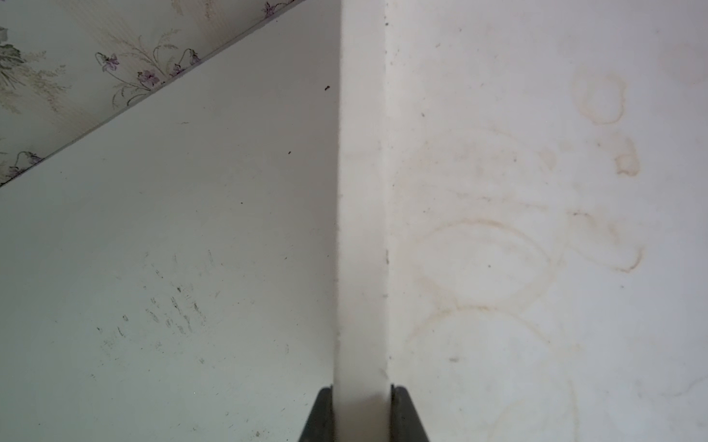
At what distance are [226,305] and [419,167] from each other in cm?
31.3

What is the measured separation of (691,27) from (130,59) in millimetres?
509

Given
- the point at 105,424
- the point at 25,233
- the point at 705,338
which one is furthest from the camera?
the point at 25,233

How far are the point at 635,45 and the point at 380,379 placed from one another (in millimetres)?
155

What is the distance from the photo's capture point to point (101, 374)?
1.179 ft

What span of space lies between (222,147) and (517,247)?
378 mm

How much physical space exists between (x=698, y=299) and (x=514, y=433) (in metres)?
0.08

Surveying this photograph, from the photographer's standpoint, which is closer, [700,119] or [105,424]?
[700,119]

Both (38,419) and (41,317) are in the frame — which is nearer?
(38,419)

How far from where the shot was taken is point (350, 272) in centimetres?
8.5

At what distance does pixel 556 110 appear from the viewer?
0.12m

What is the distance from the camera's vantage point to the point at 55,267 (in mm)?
388

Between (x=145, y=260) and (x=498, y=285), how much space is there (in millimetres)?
396

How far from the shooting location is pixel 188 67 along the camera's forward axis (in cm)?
45.5

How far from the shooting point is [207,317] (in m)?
0.36

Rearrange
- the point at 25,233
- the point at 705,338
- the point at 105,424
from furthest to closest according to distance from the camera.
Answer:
the point at 25,233, the point at 105,424, the point at 705,338

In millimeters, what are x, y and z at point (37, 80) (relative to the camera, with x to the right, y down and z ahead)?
(-347, -146, 371)

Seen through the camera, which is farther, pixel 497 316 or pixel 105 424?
pixel 105 424

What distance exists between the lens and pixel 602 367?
106 mm

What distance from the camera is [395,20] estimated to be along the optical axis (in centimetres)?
13.5

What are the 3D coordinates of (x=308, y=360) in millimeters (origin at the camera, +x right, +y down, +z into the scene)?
(-48, 139, 348)

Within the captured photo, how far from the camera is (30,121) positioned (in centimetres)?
39.9

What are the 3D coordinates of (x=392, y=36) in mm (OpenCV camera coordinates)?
(16, -71, 133)
